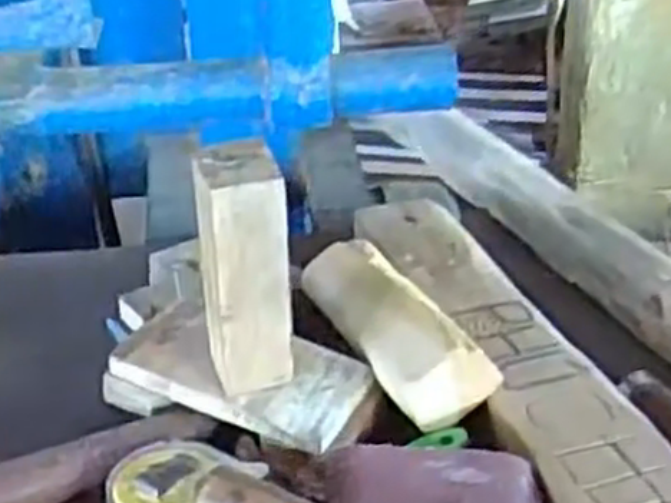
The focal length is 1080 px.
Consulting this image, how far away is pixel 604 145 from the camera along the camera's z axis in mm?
1354

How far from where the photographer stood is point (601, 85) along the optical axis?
1.314m

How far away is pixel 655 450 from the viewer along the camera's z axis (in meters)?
0.544

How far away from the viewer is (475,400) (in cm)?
58.5

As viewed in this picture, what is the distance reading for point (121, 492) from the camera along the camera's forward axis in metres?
0.545

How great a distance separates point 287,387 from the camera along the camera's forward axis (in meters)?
0.589

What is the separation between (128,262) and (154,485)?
0.861 feet

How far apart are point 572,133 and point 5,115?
1.056 meters

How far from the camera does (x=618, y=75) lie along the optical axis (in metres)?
1.306

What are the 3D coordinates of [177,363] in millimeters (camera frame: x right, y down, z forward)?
(-89, 63, 603)

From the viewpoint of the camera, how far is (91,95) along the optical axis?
17.57 inches

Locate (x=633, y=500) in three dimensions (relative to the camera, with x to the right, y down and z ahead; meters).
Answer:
(0.143, 0.120, 0.509)

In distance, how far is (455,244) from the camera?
738 mm

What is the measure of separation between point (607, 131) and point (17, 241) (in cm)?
71.5

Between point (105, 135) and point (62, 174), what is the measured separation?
56mm

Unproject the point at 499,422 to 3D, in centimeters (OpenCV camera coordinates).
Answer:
(8.9, 9.2, 57.7)
